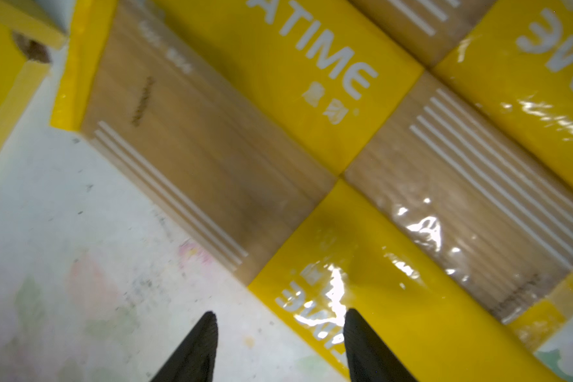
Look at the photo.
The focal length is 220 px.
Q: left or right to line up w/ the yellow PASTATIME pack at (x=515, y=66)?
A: right
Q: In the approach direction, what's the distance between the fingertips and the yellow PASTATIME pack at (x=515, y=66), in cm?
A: about 4.3 centimetres
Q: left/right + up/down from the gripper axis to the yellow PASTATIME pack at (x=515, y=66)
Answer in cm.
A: right 10.2 centimetres; up 9.2 centimetres
